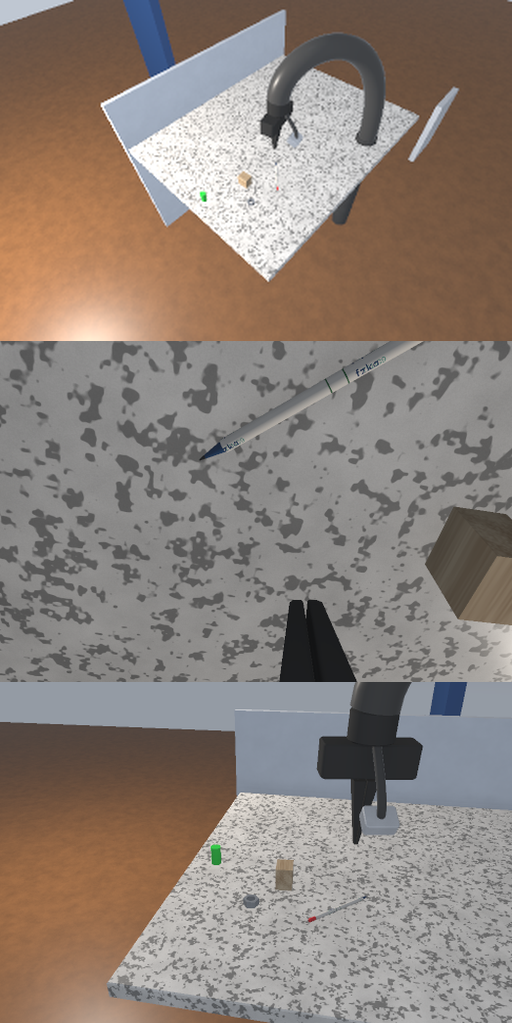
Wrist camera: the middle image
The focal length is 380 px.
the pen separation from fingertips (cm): 11.9
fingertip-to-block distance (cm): 13.8
